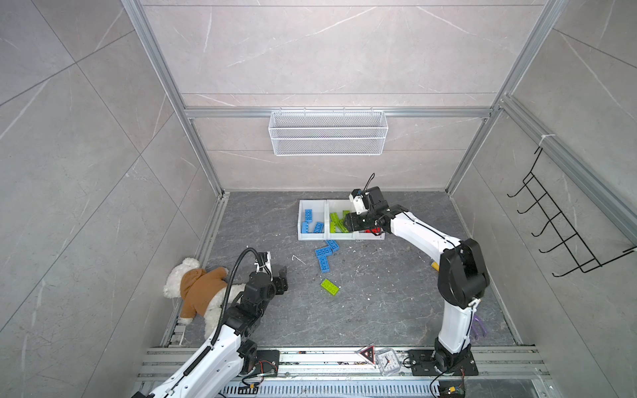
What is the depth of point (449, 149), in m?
1.093
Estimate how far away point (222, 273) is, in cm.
91.1
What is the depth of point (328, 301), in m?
0.876
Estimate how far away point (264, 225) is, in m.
1.098
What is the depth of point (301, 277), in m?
0.939
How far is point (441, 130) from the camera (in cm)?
101.6
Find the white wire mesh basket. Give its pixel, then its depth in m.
(365, 136), 0.900 m
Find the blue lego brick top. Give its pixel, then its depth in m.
(334, 245), 1.005 m
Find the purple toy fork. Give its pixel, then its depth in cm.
(482, 332), 80.9 cm
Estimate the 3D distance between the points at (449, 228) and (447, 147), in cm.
36.5
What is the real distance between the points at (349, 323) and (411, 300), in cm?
24.6
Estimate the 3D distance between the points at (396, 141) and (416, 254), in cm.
49.1
